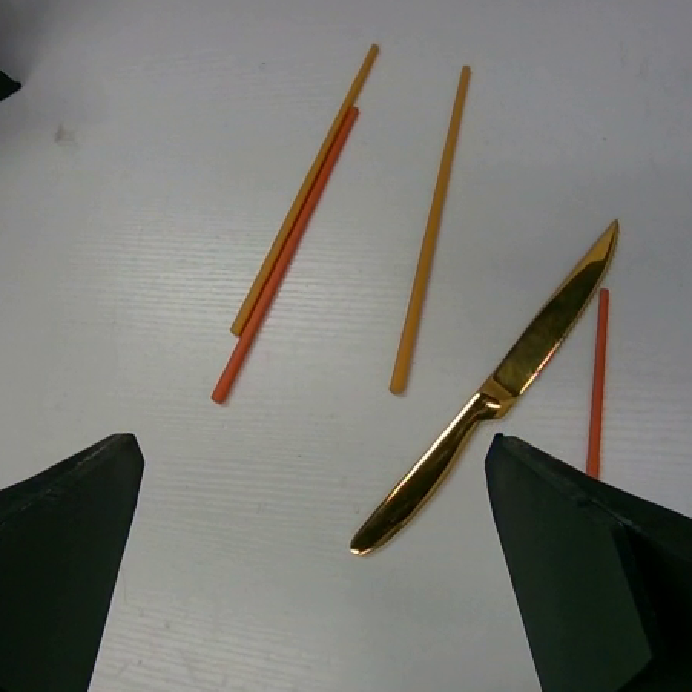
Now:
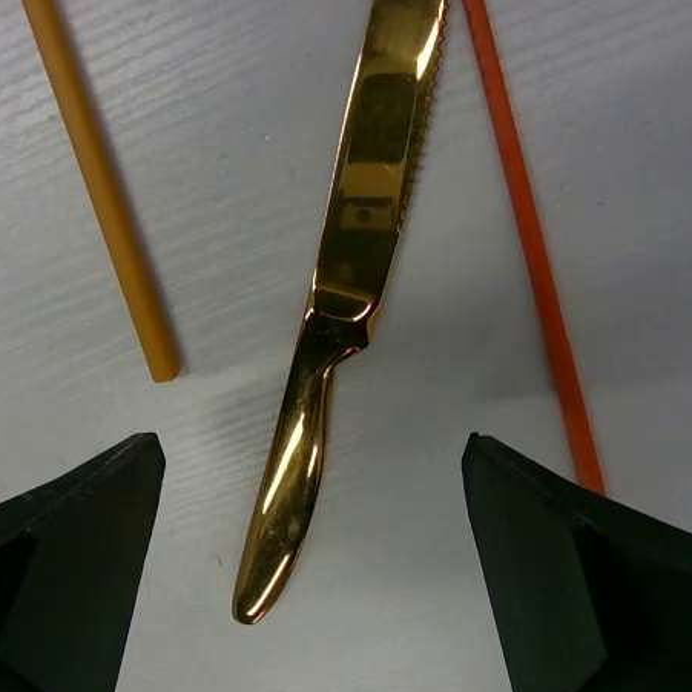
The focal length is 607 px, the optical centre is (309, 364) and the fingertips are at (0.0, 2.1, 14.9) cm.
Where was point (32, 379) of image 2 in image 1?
[326, 363]
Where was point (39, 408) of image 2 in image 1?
[319, 380]
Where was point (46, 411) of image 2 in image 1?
[321, 383]
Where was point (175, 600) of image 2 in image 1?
[312, 526]
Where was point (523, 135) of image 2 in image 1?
[609, 351]
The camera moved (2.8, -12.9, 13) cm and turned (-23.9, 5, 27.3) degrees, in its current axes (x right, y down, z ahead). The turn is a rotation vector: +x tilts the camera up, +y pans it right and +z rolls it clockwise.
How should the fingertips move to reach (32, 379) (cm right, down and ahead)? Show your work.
Same point in image 1: (326, 363)
Lens distortion: small
With the camera's turn undone = (326, 363) rotated by (23.9, -5, -27.3) degrees = (207, 109)
Shift in y = 109 - 379 = -270 px
Pixels from centre = 109 - 364 = -255 px
Depth = (focal length · move down - pixels from centre · move ahead) / shift = (607 · (-12.9) - (-255) · 13) / (-270) = (-7830.3 - (-3315)) / (-270) = -4515.3 / (-270) = 16.7 cm
Right of the camera = (x - centre x) · depth / focal length = (32 - 309) · 16.7 / 607 = -7.6 cm
Down from the camera = (y - centre y) · depth / focal length = (379 - 364) · 16.7 / 607 = 0.4 cm
Offset = (right, down, depth) - fingertips = (-7.6, 0.4, 16.7) - (0.0, 2.1, 14.9) = (-7.6, -1.7, 1.8) cm
Would closing now pinch that exact spot? no
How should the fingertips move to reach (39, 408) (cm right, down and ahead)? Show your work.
Same point in image 1: (319, 380)
Lens distortion: small
With the camera's turn undone = (319, 380) rotated by (23.9, -5, -27.3) degrees = (209, 130)
Shift in y = 130 - 408 = -278 px
Pixels from centre = 130 - 364 = -234 px
Depth = (focal length · move down - pixels from centre · move ahead) / shift = (607 · (-12.9) - (-234) · 13) / (-278) = (-7830.3 - (-3042)) / (-278) = -4788.3 / (-278) = 17.2 cm
Right of the camera = (x - centre x) · depth / focal length = (39 - 309) · 17.2 / 607 = -7.7 cm
Down from the camera = (y - centre y) · depth / focal length = (408 - 364) · 17.2 / 607 = 1.2 cm
Offset = (right, down, depth) - fingertips = (-7.7, 1.2, 17.2) - (0.0, 2.1, 14.9) = (-7.7, -0.9, 2.3) cm
Would closing now pinch that exact spot? no
